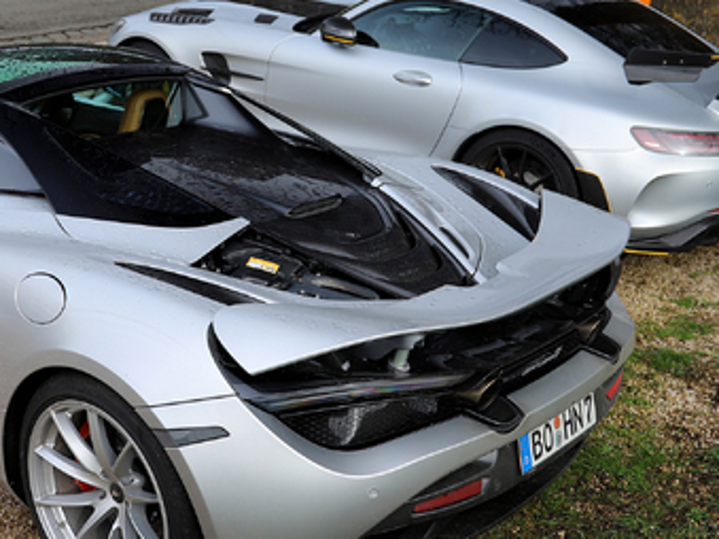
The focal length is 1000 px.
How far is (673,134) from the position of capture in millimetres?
5132

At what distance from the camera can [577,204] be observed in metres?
3.62

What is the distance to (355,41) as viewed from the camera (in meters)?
6.07

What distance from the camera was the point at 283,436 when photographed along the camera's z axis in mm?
2382

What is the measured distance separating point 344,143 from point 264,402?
385 centimetres

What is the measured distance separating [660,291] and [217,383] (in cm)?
363

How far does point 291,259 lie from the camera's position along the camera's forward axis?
9.80ft

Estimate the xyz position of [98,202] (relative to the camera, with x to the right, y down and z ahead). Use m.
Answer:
(-0.79, -0.20, 2.95)

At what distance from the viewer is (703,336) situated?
494 cm

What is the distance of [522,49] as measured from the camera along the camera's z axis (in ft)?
18.7

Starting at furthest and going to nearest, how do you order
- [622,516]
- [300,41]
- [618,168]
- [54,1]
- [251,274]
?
[54,1] > [300,41] > [618,168] > [622,516] > [251,274]

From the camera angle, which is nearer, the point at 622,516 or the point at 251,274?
the point at 251,274

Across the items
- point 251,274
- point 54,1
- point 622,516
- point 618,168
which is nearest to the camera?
point 251,274

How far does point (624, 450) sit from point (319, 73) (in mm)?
3235

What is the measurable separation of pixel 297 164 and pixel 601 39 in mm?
2766

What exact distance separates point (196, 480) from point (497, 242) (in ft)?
4.55

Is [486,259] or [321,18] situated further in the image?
[321,18]

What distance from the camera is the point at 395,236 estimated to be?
3.24m

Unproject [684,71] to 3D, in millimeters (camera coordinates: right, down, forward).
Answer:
(1670, -1025, 5429)

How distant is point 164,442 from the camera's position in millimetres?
2408

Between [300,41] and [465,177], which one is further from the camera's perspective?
[300,41]

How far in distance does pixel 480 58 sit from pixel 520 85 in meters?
0.40

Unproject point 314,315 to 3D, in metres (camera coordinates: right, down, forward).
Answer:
(-0.11, 0.11, 2.49)
